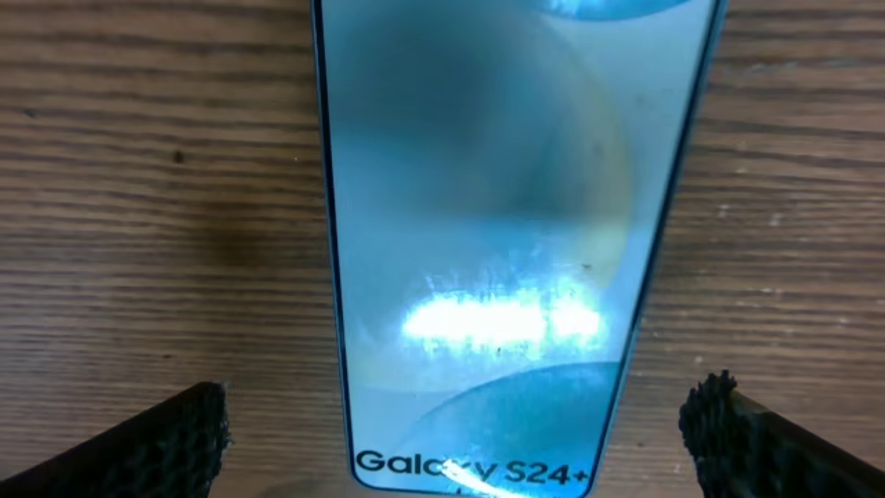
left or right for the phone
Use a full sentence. To bring the tool in line with the phone, nudge it right.
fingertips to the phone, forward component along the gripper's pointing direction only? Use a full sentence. To be level with the phone, the gripper must still advance 2.3 cm.
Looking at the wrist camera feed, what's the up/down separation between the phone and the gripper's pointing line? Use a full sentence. The TCP, moving up or down in the tool frame to center on the phone, needs to go 5.9 cm up.
